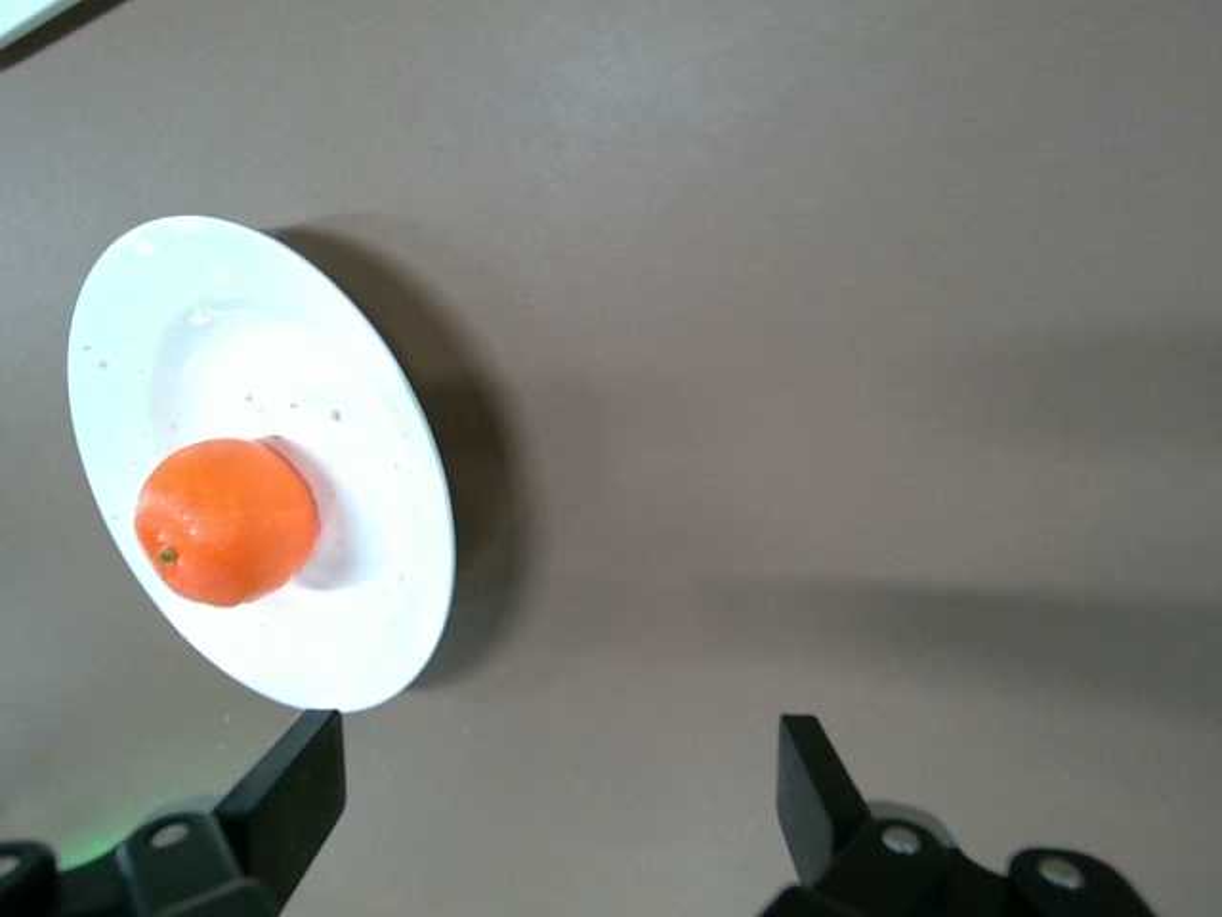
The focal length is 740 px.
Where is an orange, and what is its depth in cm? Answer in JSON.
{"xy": [228, 520], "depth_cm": 31.1}
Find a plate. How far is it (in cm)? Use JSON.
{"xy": [210, 323], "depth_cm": 33.4}
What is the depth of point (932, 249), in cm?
21.2
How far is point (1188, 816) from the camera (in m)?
0.23
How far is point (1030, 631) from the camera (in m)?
0.23
